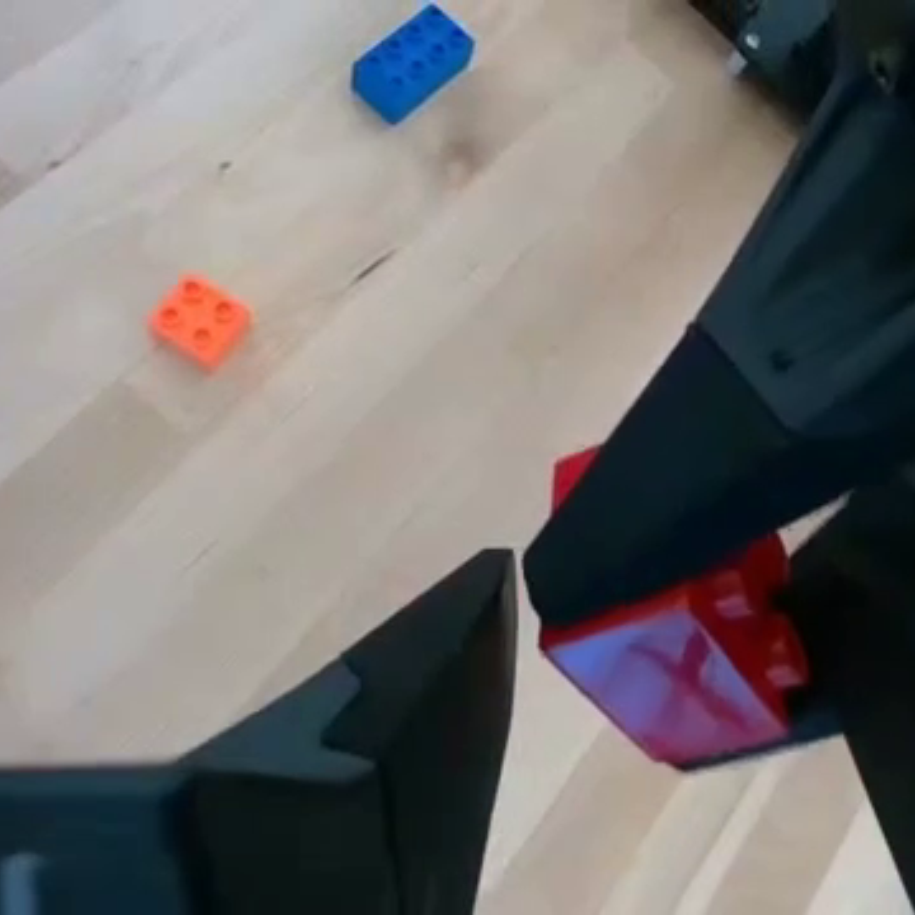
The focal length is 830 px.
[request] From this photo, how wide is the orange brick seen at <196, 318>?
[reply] Looks like 37 mm.
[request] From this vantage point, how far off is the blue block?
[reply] The blue block sits about 441 mm away.
